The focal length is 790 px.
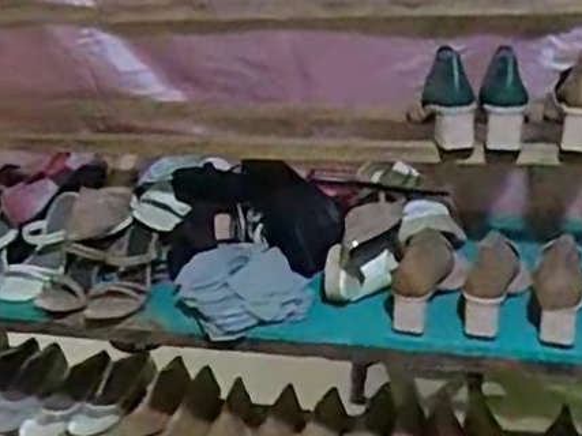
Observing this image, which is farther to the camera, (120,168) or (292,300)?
(120,168)

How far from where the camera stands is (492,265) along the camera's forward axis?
119.7cm

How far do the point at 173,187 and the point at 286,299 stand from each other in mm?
383

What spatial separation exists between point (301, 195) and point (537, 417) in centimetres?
94.7

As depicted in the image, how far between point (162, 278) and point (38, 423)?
49.2 centimetres

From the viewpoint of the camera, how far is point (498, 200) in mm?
1496

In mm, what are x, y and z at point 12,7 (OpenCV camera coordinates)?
(-481, -365, 1349)

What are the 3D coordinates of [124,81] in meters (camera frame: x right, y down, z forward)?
(-0.340, -0.280, 1.602)

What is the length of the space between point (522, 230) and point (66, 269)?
86.3cm

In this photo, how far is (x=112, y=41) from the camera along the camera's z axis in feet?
4.619

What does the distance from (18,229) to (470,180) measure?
80.8 cm

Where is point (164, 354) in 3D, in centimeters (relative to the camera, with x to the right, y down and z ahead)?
(-26.5, 28.6, 164.2)

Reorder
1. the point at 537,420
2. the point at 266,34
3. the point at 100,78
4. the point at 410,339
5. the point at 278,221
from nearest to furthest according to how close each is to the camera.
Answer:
1. the point at 410,339
2. the point at 266,34
3. the point at 278,221
4. the point at 100,78
5. the point at 537,420

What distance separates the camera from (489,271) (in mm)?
1196

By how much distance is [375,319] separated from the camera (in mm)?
1204

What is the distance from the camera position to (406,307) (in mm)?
1168

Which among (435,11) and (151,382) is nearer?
(435,11)

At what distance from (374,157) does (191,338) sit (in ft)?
1.328

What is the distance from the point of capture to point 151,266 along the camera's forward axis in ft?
4.417

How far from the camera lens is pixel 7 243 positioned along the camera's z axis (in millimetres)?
1351

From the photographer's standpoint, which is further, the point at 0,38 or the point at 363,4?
the point at 0,38

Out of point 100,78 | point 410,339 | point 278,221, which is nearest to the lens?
point 410,339

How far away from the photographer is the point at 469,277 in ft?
3.921
